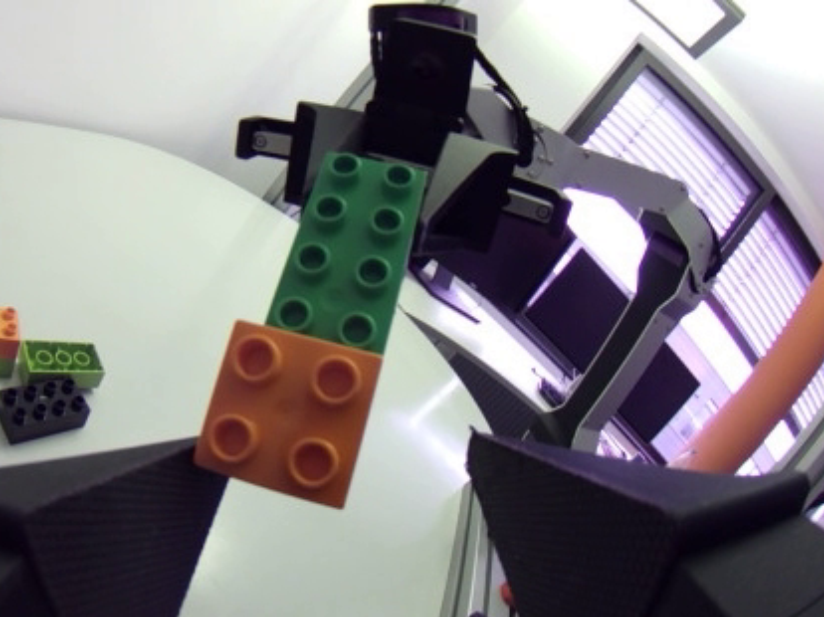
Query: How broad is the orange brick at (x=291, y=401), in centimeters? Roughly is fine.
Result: 3 centimeters
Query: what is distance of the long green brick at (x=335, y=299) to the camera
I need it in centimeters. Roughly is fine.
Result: 11 centimeters
